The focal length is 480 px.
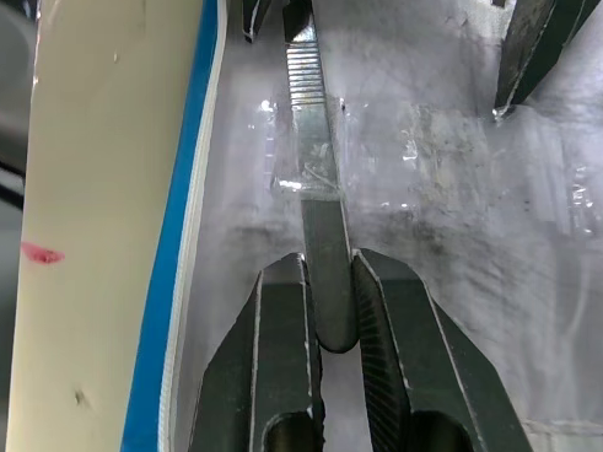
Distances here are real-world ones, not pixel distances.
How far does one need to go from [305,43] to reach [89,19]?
6.5 cm

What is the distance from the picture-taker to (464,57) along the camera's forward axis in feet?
0.46

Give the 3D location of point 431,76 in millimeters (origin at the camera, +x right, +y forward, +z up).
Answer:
(36, 137, 42)

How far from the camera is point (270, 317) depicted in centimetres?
7.2

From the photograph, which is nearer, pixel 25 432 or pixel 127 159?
pixel 25 432

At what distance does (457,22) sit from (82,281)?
0.417ft

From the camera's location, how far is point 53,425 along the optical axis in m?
0.10

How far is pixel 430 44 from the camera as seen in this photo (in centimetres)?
14.1

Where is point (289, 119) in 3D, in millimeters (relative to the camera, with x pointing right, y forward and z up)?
(-3, 127, 28)

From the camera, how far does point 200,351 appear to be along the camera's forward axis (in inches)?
4.09

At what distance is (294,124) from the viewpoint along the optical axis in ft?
0.41

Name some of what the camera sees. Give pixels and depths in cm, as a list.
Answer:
- flat silver instrument (312, 132): 12.3 cm

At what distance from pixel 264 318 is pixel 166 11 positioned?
110mm

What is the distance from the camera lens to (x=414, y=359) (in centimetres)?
6.5

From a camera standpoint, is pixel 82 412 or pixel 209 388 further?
pixel 82 412

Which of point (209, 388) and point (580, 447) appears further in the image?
point (580, 447)

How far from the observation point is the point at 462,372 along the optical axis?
6.4 cm
